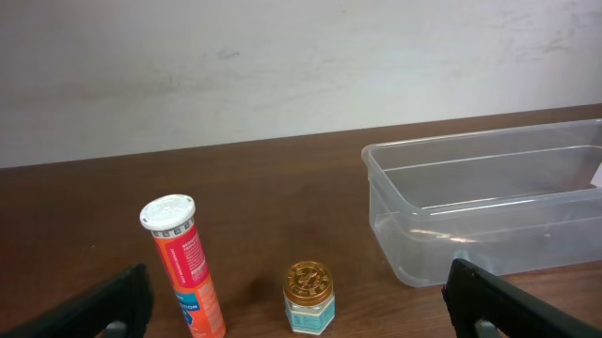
The orange tube at pixel (184,268) is on the left or the right of the end effector? Left.
Find the depth of the container at pixel (489,203). I need it in centimeters. 25.2 cm.
What distance along the pointing axis separates the jaws from the orange tube at pixel (184,268) in centimeters? 8.6 cm.
Compared with the jaws, is the container at pixel (489,203) on the left or the right? Right.
